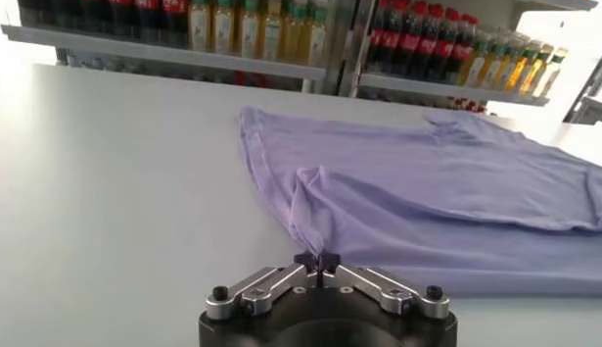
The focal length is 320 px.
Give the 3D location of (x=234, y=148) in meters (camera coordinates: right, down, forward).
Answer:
(-0.073, -0.027, 0.351)

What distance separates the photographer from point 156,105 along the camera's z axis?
0.407m

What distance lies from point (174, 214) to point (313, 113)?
0.301 metres

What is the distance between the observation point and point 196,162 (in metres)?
0.313

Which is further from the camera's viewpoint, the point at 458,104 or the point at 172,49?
the point at 458,104

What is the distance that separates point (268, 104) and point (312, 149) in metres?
0.141

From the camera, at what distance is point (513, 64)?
3.960 feet

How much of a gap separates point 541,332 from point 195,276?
9.25 inches

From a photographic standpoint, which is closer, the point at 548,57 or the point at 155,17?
the point at 155,17

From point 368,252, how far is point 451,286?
0.070 m

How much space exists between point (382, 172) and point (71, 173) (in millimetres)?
300

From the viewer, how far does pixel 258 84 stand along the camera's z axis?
1194mm

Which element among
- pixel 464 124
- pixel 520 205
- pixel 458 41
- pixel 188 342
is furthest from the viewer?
pixel 458 41

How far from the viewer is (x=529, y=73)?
4.081 ft

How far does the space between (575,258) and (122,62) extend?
4.135 feet

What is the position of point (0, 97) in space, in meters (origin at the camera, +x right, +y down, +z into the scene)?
(-0.324, -0.081, 0.343)

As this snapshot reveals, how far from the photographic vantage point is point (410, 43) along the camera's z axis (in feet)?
3.622

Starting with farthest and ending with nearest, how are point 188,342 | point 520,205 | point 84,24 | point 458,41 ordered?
1. point 458,41
2. point 84,24
3. point 520,205
4. point 188,342

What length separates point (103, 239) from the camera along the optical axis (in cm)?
20.8

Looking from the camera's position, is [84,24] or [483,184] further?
[84,24]

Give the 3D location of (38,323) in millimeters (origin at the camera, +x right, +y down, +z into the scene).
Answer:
(-129, 74, 155)

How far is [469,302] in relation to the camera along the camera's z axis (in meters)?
0.252

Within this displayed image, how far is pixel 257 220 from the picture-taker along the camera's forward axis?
25.7 centimetres
